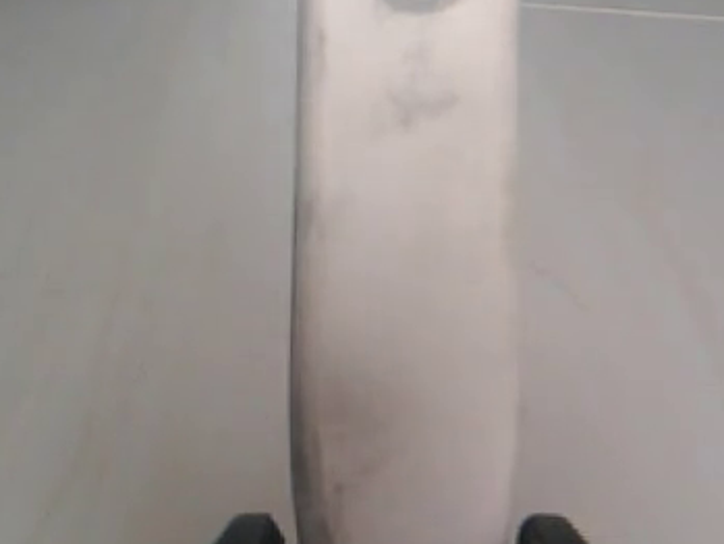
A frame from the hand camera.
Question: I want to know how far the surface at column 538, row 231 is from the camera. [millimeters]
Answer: 447

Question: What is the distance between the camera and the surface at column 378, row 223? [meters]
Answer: 0.098

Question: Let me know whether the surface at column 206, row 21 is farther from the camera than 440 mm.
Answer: yes

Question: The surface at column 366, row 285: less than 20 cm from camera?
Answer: yes

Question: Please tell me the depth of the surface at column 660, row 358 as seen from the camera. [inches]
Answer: 14.6

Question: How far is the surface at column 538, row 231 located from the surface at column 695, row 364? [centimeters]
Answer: 10.4

